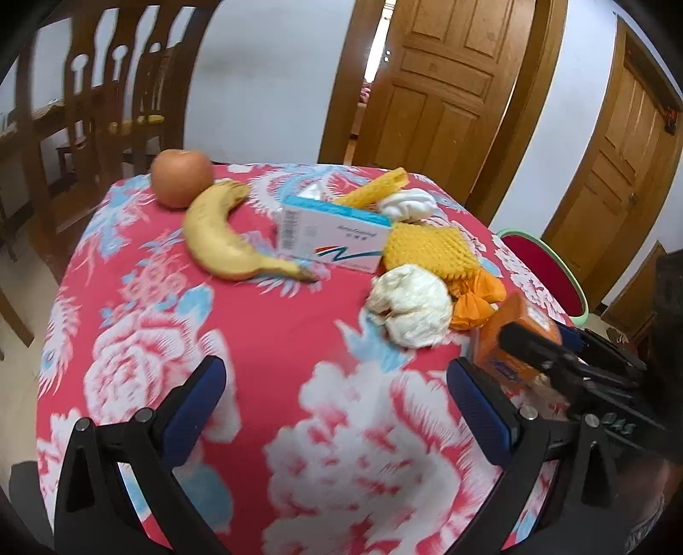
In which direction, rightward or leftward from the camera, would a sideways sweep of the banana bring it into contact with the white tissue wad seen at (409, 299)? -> rightward
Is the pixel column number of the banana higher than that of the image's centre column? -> no
